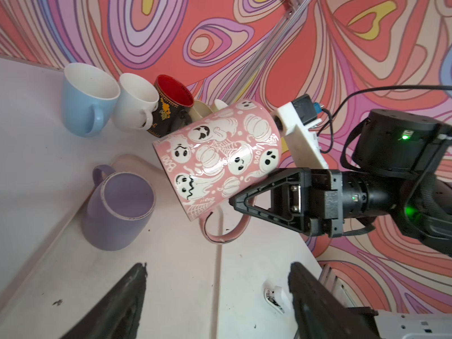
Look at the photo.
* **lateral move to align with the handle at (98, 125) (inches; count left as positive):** 7.4
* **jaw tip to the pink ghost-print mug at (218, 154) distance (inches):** 4.0
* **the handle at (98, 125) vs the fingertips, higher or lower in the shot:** higher
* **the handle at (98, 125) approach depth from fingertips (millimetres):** 242
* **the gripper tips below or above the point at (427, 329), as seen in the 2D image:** above
